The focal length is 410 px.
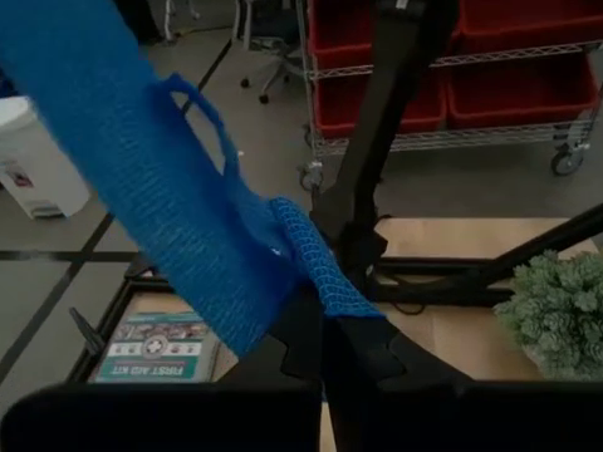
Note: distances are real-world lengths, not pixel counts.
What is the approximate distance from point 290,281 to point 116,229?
7.402ft

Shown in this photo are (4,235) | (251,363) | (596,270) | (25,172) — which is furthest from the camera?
(4,235)

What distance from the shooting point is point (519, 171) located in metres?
2.01

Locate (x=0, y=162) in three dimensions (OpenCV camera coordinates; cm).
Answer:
(-153.6, -32.4, 198.1)

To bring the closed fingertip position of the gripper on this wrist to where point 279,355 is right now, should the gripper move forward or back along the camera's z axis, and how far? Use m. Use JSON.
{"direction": "back", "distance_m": 0.045}

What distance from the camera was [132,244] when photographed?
2029 millimetres

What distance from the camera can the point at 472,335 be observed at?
54.0cm

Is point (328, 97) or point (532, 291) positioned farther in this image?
point (328, 97)

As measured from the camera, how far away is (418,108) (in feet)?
5.98

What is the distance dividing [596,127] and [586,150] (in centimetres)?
46.4

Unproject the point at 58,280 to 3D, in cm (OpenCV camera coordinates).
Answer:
(-117.3, 26.4, 188.8)

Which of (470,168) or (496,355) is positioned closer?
(496,355)

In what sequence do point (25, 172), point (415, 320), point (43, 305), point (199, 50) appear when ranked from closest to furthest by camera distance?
point (415, 320)
point (43, 305)
point (25, 172)
point (199, 50)

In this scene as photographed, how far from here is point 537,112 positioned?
5.639ft

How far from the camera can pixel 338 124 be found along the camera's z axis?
6.049 ft

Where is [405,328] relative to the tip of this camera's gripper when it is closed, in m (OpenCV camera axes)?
(0.136, 0.120, 0.452)

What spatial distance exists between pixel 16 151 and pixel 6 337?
89.6 cm

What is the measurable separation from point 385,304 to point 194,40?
4.66m

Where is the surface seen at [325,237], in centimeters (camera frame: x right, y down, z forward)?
(3.0, 1.5, 51.5)

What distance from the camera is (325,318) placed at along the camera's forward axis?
0.08 meters

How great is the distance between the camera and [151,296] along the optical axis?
0.65 metres

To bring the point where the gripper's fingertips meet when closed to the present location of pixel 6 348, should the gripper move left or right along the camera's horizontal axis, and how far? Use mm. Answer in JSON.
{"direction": "left", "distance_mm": 1237}

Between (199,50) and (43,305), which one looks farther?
(199,50)

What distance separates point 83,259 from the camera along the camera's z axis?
78.17 inches

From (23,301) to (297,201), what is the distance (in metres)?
1.39

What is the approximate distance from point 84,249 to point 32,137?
0.61 metres

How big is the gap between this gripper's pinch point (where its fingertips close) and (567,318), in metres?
0.40
